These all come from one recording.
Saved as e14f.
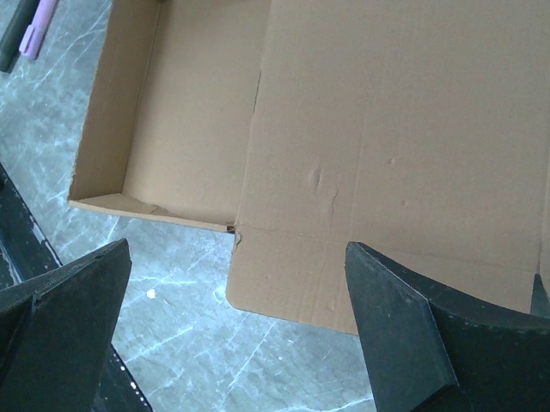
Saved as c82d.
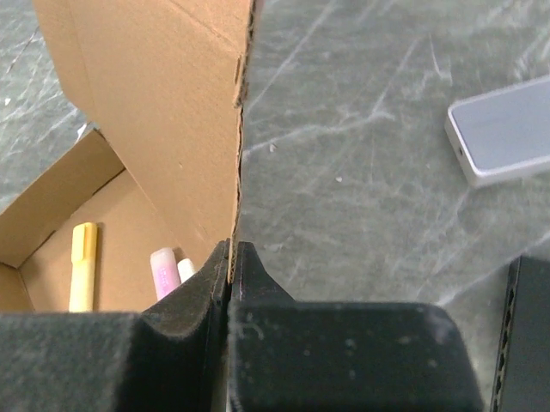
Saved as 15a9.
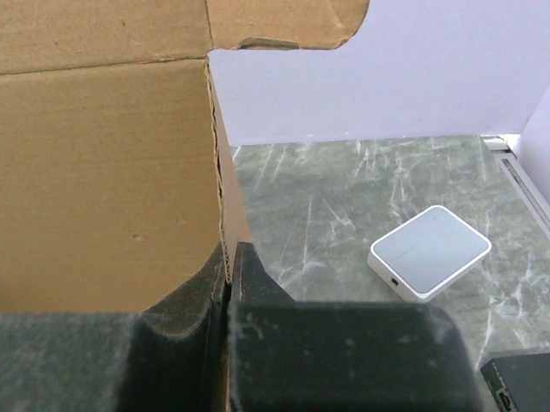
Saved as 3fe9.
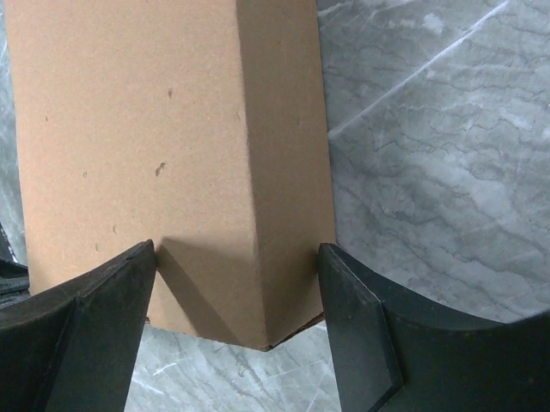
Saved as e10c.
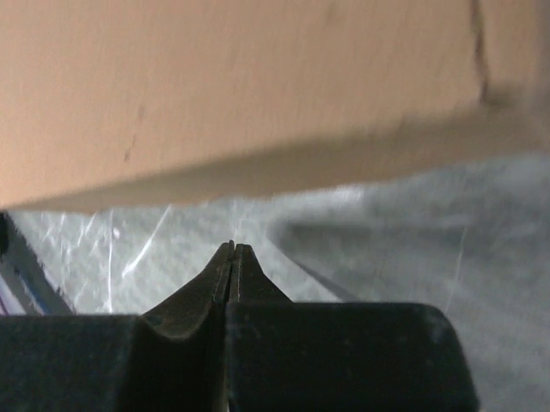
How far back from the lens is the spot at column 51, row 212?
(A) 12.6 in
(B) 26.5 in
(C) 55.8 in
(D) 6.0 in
(A)
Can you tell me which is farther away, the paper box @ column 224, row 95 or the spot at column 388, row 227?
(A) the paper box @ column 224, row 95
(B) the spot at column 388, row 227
(B)
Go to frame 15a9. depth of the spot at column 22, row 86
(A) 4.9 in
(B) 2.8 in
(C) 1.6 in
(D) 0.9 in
(A)
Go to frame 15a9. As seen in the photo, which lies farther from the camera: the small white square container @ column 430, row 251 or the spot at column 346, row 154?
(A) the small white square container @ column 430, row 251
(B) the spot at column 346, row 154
(B)
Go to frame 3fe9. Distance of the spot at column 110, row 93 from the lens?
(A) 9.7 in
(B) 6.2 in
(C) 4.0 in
(B)
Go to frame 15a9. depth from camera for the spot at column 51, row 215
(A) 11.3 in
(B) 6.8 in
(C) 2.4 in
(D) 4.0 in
(B)
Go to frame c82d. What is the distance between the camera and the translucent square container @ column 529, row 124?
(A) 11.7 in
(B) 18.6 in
(A)
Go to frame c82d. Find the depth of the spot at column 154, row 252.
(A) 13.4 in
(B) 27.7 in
(A)
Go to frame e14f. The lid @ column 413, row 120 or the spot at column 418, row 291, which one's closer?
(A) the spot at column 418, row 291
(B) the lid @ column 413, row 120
(A)
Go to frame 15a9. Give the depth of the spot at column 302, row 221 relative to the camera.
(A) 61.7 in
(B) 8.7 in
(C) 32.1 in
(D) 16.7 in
(D)
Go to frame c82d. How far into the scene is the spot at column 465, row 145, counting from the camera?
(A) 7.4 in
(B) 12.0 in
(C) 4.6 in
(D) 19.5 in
(B)
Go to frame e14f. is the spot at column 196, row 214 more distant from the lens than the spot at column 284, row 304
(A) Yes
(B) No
(A)
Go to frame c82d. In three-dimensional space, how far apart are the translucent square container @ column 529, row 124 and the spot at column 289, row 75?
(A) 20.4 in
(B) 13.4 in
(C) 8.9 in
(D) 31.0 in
(C)
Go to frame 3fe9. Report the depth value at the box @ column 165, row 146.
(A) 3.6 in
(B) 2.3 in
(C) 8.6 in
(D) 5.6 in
(D)
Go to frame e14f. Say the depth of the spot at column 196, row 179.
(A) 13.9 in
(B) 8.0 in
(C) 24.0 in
(A)
